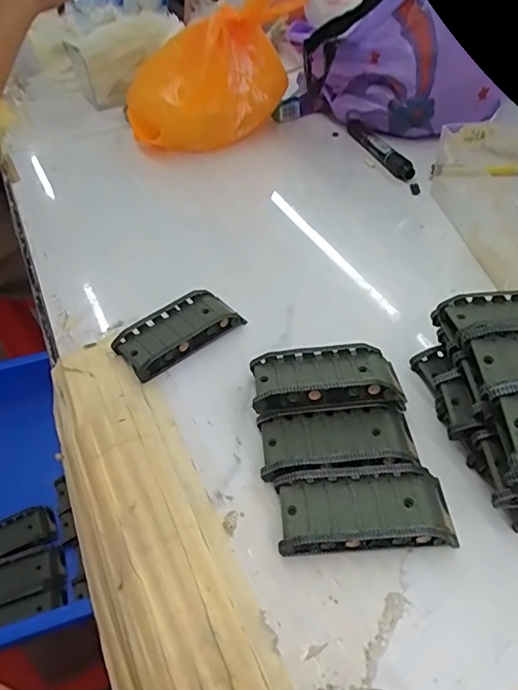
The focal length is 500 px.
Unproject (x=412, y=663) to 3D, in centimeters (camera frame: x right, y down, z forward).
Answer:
(7.4, 15.3, 24.2)

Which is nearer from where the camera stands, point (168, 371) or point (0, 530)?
point (168, 371)

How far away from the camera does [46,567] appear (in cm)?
56.2

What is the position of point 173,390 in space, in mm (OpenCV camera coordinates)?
(-62, 33, 365)

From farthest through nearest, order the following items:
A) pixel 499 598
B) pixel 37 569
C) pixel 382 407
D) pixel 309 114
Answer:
pixel 309 114 > pixel 37 569 > pixel 382 407 > pixel 499 598

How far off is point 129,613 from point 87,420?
13.4cm

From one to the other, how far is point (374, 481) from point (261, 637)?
103 mm

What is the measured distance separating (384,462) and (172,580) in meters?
0.14

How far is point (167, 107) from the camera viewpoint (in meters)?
0.55

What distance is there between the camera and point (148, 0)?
108.0 cm

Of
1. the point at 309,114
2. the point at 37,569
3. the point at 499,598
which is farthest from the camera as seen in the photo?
the point at 309,114

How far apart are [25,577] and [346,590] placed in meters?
0.43

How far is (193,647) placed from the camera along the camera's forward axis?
24.2cm

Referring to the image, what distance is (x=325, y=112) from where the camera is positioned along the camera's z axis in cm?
69.4

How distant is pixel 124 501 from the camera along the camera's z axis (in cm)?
29.7

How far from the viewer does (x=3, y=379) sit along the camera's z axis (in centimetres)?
70.9

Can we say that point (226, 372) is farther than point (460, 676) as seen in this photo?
Yes

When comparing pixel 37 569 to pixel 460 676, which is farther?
pixel 37 569

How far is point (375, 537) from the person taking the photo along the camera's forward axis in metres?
0.27

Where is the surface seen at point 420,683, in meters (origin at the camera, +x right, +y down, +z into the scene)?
(0.075, 0.158, 0.236)

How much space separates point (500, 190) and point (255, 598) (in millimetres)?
369

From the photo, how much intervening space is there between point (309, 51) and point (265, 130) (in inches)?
4.32

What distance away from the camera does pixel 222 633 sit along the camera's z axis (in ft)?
0.81
